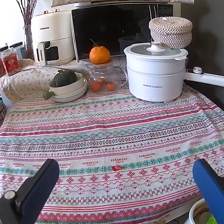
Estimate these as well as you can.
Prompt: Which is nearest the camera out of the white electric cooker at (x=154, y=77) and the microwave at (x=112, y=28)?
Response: The white electric cooker.

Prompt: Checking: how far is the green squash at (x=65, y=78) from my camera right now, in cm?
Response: Approximately 61.2 centimetres.

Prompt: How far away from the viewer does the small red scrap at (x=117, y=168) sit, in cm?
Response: Approximately 35.0 centimetres.

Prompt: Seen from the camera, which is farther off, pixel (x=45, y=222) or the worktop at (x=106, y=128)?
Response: The worktop at (x=106, y=128).

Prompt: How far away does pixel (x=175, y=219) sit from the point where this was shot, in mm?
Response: Approximately 460 millimetres.

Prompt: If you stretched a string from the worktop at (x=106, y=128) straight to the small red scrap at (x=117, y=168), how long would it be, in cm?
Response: Approximately 14.8 centimetres.

